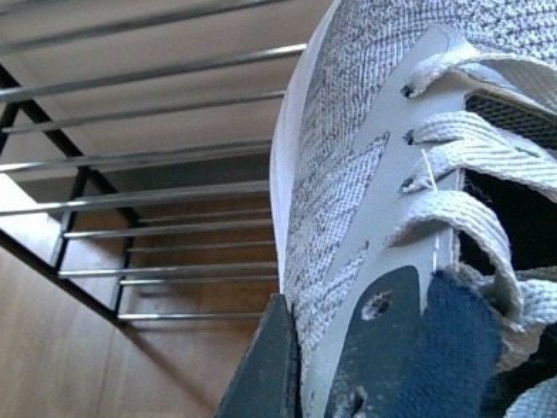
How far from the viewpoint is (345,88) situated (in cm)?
13.1

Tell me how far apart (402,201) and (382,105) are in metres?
0.034

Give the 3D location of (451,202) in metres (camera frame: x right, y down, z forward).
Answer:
(0.023, -0.001, 0.078)

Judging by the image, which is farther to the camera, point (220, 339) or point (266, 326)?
point (220, 339)

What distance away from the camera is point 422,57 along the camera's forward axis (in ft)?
0.388

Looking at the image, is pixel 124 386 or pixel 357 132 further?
pixel 124 386

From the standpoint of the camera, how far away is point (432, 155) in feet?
0.289

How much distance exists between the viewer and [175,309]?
86.7 centimetres

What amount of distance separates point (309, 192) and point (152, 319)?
0.797m

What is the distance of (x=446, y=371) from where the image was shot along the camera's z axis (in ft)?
0.217

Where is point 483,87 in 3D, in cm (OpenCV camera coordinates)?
(3.6, -2.1, 10.0)

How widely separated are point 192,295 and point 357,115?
78.3 cm

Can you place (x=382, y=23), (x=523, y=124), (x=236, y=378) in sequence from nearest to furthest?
(x=236, y=378)
(x=523, y=124)
(x=382, y=23)

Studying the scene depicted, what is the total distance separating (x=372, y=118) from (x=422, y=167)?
1.09 inches

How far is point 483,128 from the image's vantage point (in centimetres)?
9.1

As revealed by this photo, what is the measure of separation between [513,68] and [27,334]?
0.963 meters

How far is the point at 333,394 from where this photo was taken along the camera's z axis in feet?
0.243

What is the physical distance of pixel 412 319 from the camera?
70 mm

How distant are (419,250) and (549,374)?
1.91 inches

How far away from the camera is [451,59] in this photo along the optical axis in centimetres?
10.3

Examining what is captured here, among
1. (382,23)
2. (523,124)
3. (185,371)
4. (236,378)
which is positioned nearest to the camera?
(236,378)

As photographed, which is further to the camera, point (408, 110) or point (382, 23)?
point (382, 23)

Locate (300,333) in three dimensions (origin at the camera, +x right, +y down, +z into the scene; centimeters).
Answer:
(0.3, 1.9, 8.9)
